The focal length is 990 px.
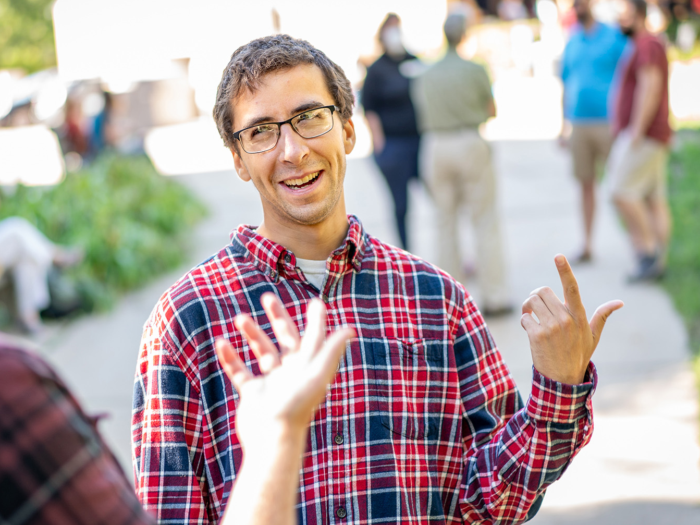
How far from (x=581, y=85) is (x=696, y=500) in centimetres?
443

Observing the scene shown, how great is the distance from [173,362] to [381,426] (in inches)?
16.8

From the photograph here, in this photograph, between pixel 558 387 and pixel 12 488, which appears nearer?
pixel 12 488

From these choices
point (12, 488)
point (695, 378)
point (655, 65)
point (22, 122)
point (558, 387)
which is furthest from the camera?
point (22, 122)

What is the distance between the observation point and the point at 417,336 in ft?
6.69

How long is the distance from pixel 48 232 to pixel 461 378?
8013 millimetres

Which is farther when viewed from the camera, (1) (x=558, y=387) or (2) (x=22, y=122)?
(2) (x=22, y=122)

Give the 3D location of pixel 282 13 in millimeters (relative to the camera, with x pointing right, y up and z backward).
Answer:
(-2030, 7454, -29497)

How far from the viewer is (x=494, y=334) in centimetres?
702

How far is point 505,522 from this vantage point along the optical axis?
201 cm

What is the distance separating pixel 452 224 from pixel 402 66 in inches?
51.4

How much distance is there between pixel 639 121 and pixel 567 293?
5.88m

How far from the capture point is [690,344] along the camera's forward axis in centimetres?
655

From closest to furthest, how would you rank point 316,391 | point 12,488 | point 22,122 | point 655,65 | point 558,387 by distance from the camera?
point 12,488 → point 316,391 → point 558,387 → point 655,65 → point 22,122

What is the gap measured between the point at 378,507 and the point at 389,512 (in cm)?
2

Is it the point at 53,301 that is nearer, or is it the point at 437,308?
the point at 437,308

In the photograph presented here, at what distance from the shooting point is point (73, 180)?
11.1 m

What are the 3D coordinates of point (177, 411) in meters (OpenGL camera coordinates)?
(-0.33, -0.29, -1.88)

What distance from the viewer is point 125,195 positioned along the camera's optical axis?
36.1ft

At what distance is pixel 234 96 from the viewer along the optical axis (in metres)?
2.14

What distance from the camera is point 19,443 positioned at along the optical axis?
1030 millimetres

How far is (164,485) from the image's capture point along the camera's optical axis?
185 centimetres

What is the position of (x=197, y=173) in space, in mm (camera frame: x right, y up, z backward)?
(-2353, 1366, -15108)
